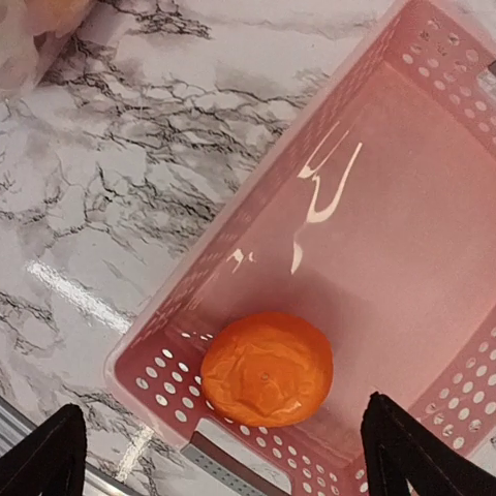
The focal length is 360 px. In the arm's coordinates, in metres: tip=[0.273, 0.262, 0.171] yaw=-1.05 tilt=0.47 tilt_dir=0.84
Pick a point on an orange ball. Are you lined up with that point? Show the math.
Orange ball: at (266, 367)
Spot straight below the gripper: (249, 333)
Offset right in the image: about 0.010 m
Offset up in the image: about -0.017 m
Image right, in the arm's axes = (cos(yaw), sin(yaw)) = (cos(-1.05), sin(-1.05)) = (0.498, -0.867)
Image up, in the arm's axes = (-sin(yaw), cos(yaw)) = (0.867, 0.498)
Move = offset right * image right + offset up * image up = 0.010 * (0.498, -0.867) + (-0.017) * (0.867, 0.498) = (-0.010, -0.017) m
Target = tip + move = (0.273, 0.262) + (-0.010, -0.017) = (0.263, 0.245) m
Length of the move = sqrt((-0.010)^2 + (-0.017)^2) = 0.01972 m
Lined up (within 0.02 m)? 0.01972 < 0.02, so yes
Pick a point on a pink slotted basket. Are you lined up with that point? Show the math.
Pink slotted basket: at (395, 222)
Spot straight below the gripper: (249, 333)
Offset right in the image: about 0.101 m
Offset up in the image: about 0.065 m
Image right, in the arm's axes = (cos(yaw), sin(yaw)) = (cos(-1.05), sin(-1.05)) = (0.498, -0.867)
Image up, in the arm's axes = (-sin(yaw), cos(yaw)) = (0.867, 0.498)
Move = offset right * image right + offset up * image up = 0.101 * (0.498, -0.867) + 0.065 * (0.867, 0.498) = (0.107, -0.055) m
Target = tip + move = (0.273, 0.262) + (0.107, -0.055) = (0.380, 0.207) m
Length of the move = sqrt(0.107^2 + (-0.055)^2) = 0.120 m
Lined up (within 0.02 m)? 0.120 >= 0.02, so no
